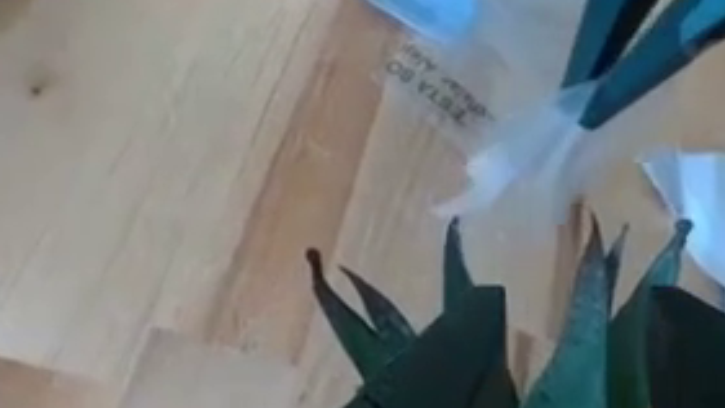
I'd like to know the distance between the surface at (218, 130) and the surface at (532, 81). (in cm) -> 13.6 cm
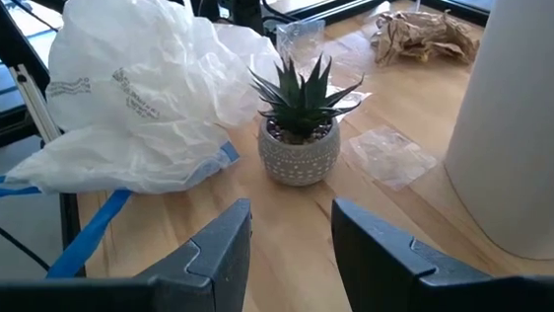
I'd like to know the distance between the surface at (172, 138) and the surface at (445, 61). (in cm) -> 44.5 cm
